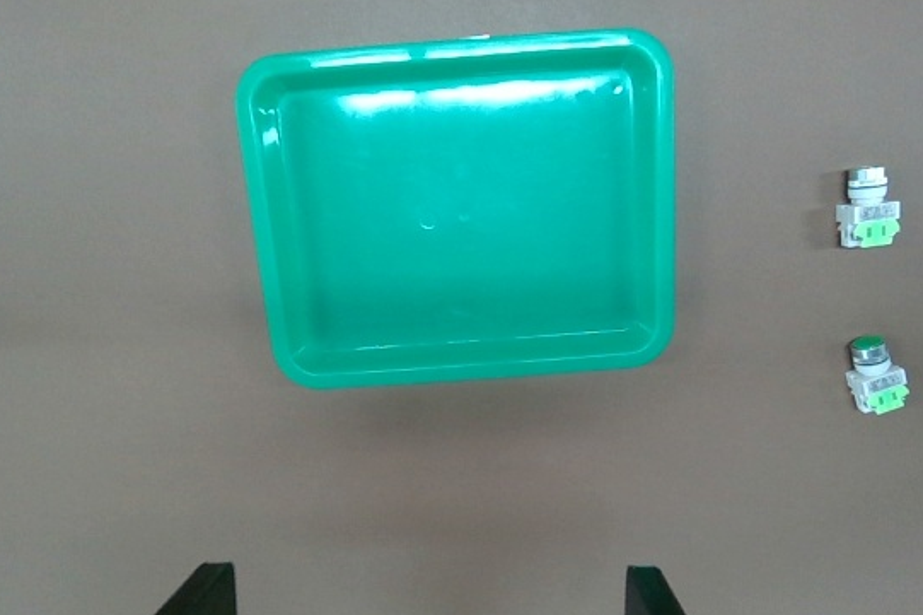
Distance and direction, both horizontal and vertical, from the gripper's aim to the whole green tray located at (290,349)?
left: 14.3 centimeters and up: 1.2 centimeters
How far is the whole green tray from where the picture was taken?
55.0 centimeters
